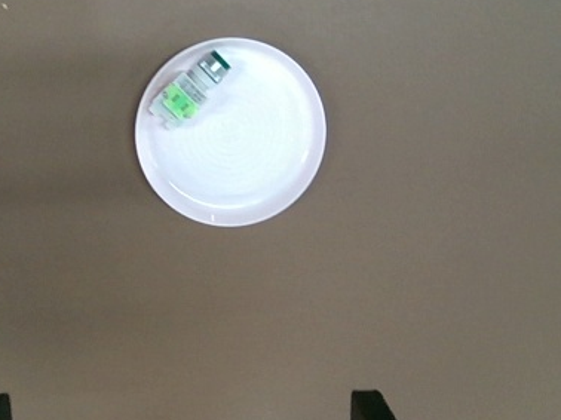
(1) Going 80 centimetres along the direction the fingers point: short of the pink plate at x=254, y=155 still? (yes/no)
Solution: no
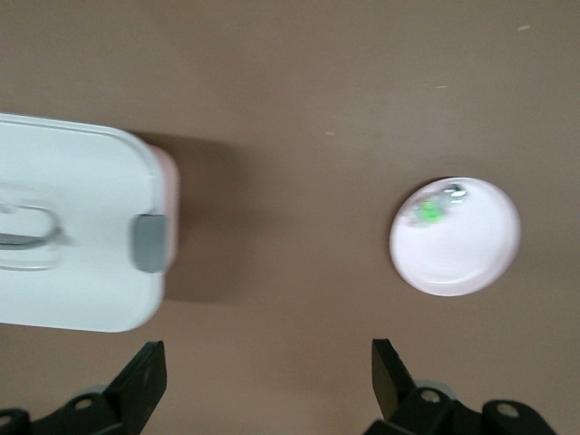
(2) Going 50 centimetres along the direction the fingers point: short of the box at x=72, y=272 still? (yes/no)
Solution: no
